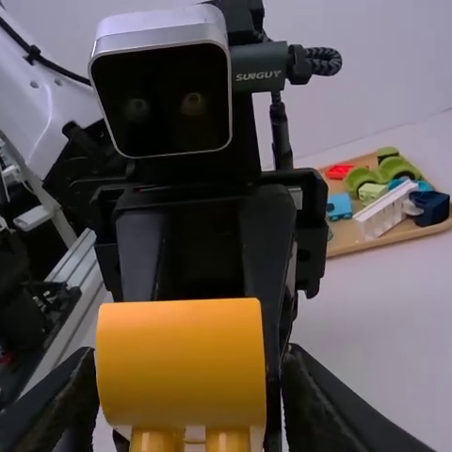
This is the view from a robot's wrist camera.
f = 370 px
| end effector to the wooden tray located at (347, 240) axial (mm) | 345 |
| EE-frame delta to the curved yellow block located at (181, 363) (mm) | 2 left, 14 up, 12 back |
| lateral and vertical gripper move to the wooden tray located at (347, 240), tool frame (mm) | 199 right, 143 down |
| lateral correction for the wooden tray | right |
